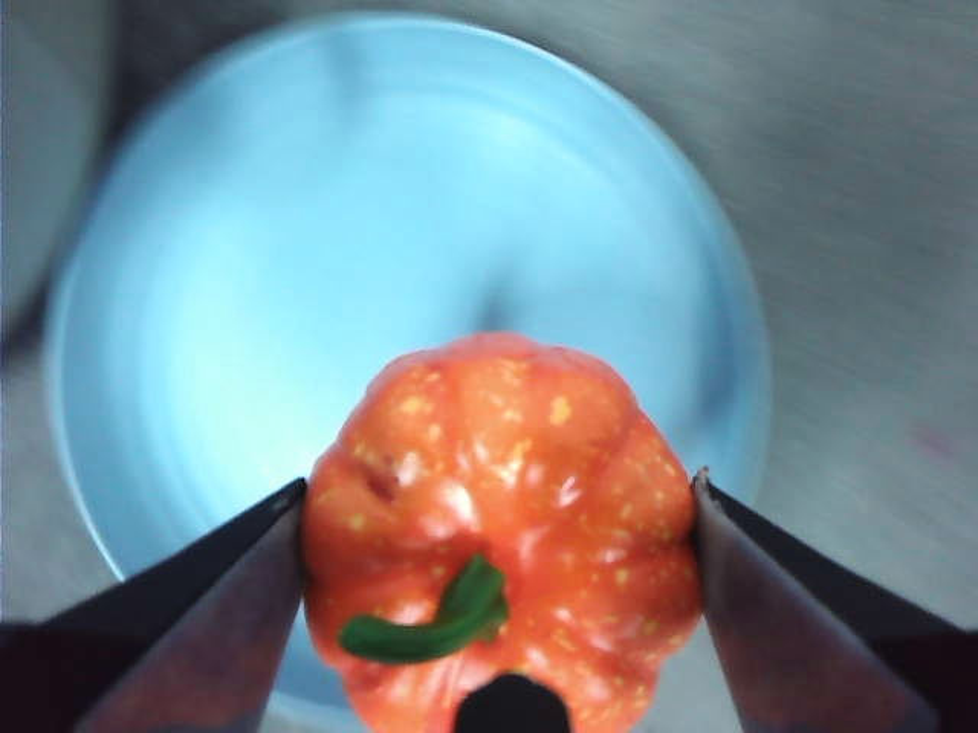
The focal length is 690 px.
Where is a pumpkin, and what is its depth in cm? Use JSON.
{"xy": [503, 527], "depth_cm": 10.5}
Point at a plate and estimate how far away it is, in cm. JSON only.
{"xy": [398, 275], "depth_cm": 22.2}
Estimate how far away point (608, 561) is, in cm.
10.7
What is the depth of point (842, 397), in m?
0.230
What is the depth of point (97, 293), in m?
0.201
